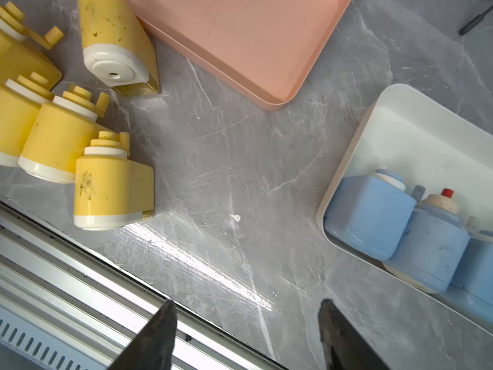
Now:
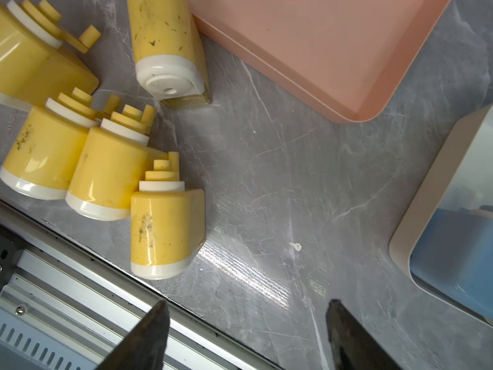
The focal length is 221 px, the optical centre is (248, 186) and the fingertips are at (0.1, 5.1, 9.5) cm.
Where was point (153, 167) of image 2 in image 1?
[98, 137]
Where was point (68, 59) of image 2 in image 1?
[31, 51]
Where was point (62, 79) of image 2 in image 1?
[25, 67]
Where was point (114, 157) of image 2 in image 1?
[62, 126]
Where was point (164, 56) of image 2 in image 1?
[105, 45]
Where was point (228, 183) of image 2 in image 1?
[175, 162]
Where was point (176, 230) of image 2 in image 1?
[114, 188]
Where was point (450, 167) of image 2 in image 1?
[355, 141]
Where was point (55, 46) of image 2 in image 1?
[18, 40]
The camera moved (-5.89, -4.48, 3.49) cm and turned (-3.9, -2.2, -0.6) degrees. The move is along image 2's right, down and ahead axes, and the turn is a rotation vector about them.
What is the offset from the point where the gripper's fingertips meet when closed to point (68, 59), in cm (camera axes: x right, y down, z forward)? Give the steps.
Same point in image 1: (31, 51)
Lens distortion: small
With the camera's turn undone = (31, 51) rotated by (3.9, 2.2, 0.6) degrees = (39, 33)
Disparity in x = 39 - 68 = -29 px
Pixels from centre = 39 - 248 = -209 px
Depth = (focal length * move right - pixels from centre * move ahead) / disparity = (221 * (-5.89) - (-209) * 3.49) / (-29) = (-1301.69 - (-729.41)) / (-29) = -572.28 / (-29) = 19.7 cm
Right of the camera ≈ -16.1 cm
Down from the camera ≈ -10.6 cm
Offset = (right, down, depth) - fingertips = (-16.1, -10.6, 19.7) - (0.1, 5.1, 9.5) = (-16.2, -15.7, 10.2) cm
Would closing now pinch that exact spot? no
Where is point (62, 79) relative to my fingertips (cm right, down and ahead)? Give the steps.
Same point in image 1: (25, 67)
Lens distortion: small, but non-square pixels can throw off triangulation
Depth ≈ 20.4 cm
Right of the camera ≈ -17.2 cm
Down from the camera ≈ -9.3 cm
Offset = (right, down, depth) - fingertips = (-17.2, -9.3, 20.4) - (0.1, 5.1, 9.5) = (-17.3, -14.4, 10.9) cm
Would closing now pinch that exact spot? no
